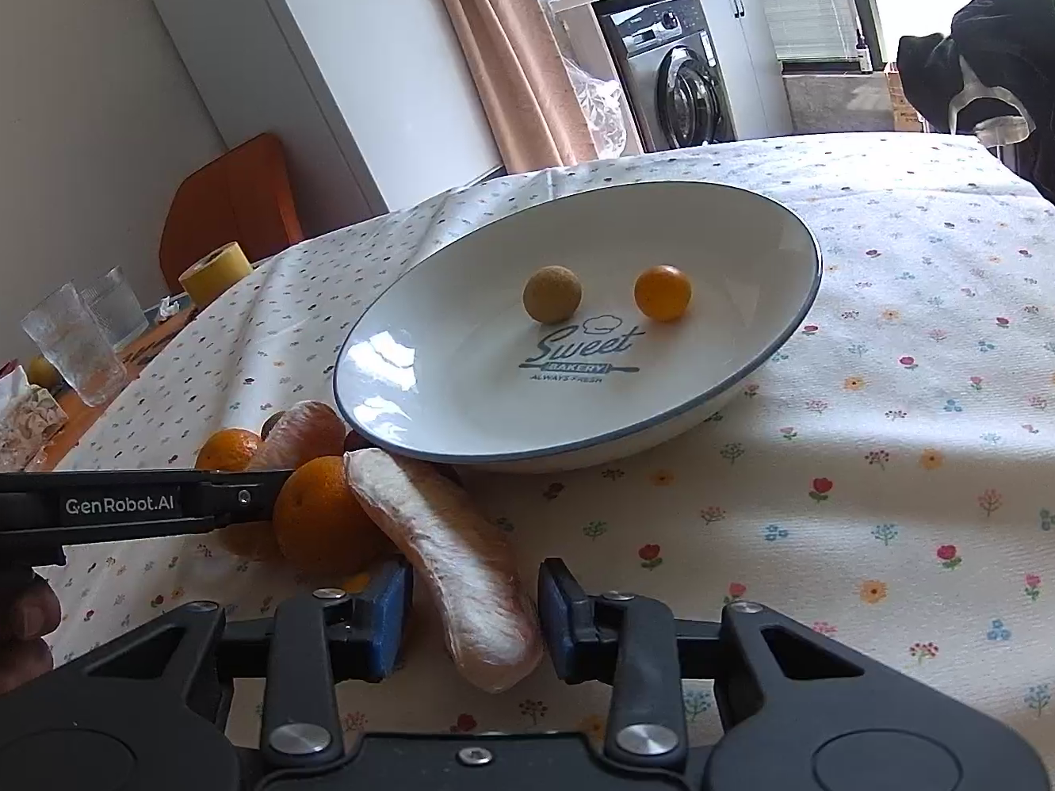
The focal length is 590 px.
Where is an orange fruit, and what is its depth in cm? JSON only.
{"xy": [662, 291], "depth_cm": 23.0}
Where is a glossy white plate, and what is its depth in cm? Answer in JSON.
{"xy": [446, 373], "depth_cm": 27.0}
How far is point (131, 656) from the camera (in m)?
0.072
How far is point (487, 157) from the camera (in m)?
1.178
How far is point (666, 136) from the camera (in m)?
1.529
